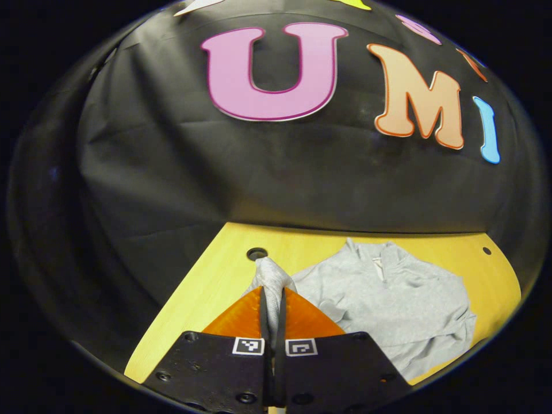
**For this image, is the camera closer to the point at (420, 167) or not, when compared with the point at (233, 223)? (yes/no)**
Yes.

**Assess if the point at (269, 252) is at a larger distance from the camera than the point at (338, 132). (yes/no)**
Yes.

**Checking: how far is the point at (344, 164) from the point at (389, 276)? In cm, please.**
Looks like 31.0 centimeters.

**Camera distance of the point at (148, 155)? In cm, please.**
Approximately 37.5 centimeters.

**Is the point at (344, 164) less than 20 centimeters away from where the picture was taken? (yes/no)**
No.

**the camera and the point at (389, 276) more than 72 centimeters apart? (yes/no)**
No.

